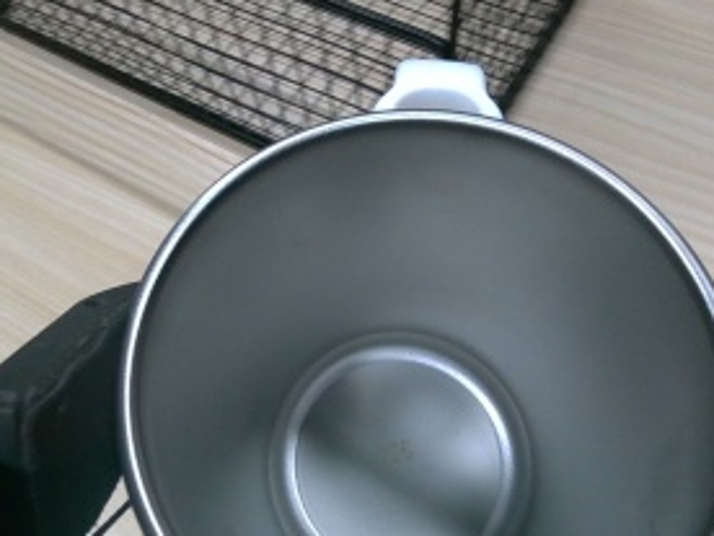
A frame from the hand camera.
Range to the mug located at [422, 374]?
0.114m
